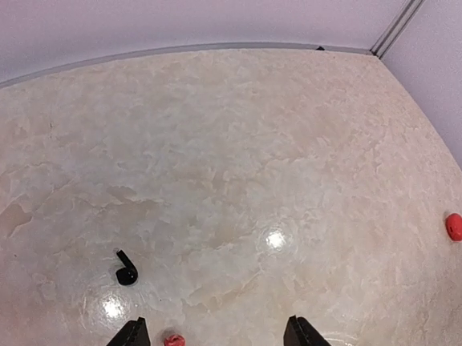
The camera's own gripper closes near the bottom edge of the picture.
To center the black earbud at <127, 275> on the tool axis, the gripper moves 7 cm to the left and 7 cm down.
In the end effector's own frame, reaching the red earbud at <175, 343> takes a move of 3 cm to the left, 11 cm down and 6 cm forward.
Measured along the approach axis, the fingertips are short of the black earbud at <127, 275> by 10 cm.
